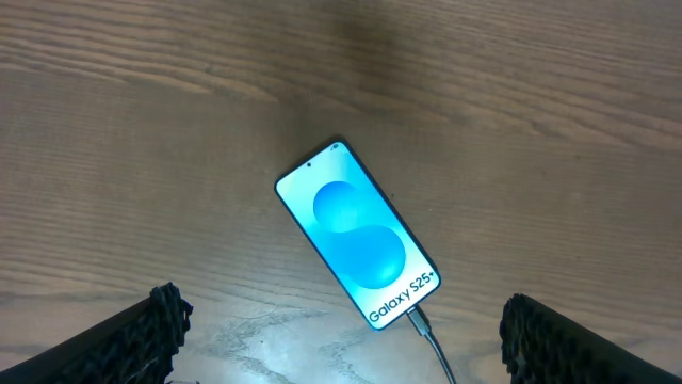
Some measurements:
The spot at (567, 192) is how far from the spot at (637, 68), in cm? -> 15.0
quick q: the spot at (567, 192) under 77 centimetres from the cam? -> yes
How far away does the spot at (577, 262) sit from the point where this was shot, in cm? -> 32.0
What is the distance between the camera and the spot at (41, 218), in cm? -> 29.0
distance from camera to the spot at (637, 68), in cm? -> 34.3
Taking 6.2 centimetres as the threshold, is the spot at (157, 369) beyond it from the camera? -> yes
